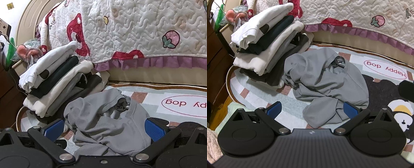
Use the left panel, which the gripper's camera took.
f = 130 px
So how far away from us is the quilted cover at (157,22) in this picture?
38.1 cm

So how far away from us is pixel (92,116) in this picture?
41.5 cm

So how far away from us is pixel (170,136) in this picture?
7.2 cm

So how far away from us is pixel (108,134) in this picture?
37.9 cm

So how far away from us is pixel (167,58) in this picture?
43.9 cm

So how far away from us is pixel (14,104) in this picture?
65.6 cm

